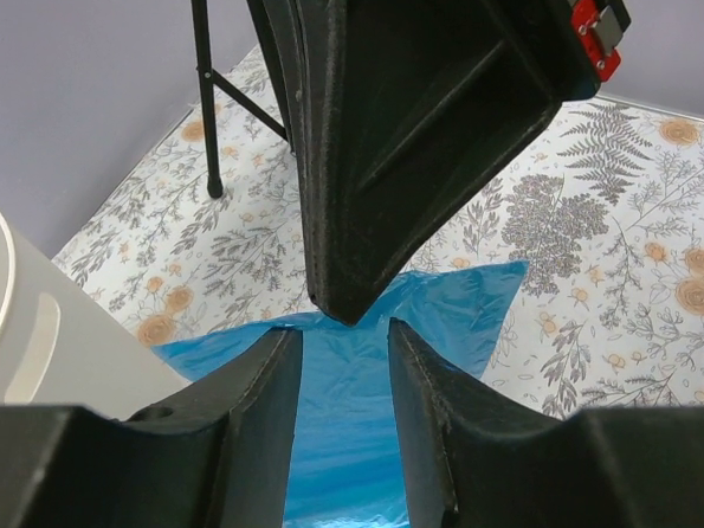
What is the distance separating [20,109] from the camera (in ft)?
1.549

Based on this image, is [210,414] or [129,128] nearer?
[210,414]

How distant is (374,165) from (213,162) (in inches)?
17.41

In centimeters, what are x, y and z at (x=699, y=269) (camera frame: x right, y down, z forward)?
(33.5, 0.5, 44.4)

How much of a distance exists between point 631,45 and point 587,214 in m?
0.227

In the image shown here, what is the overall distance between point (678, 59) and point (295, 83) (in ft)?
1.986

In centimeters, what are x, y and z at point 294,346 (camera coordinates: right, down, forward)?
(-1.7, 2.4, 13.3)

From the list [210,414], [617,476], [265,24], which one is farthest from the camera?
[265,24]

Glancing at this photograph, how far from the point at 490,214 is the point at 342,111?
1.388 ft

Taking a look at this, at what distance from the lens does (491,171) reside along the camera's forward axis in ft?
0.398

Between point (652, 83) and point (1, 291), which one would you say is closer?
point (1, 291)

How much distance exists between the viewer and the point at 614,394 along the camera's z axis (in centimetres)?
39.4

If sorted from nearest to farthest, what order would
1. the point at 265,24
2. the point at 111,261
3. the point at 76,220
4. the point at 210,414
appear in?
the point at 210,414, the point at 265,24, the point at 111,261, the point at 76,220

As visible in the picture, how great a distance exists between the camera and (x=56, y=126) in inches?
20.08

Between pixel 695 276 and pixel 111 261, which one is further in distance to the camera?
pixel 111 261

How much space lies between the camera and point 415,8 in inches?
4.26

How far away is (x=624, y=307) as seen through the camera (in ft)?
1.420

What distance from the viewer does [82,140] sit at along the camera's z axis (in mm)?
542

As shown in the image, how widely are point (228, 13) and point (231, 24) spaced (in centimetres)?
1.4

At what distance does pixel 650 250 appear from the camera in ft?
1.509

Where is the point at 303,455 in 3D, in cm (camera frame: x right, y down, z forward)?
(-4.0, 15.8, 38.0)

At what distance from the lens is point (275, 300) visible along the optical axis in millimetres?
477

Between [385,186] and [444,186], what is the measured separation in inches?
0.70
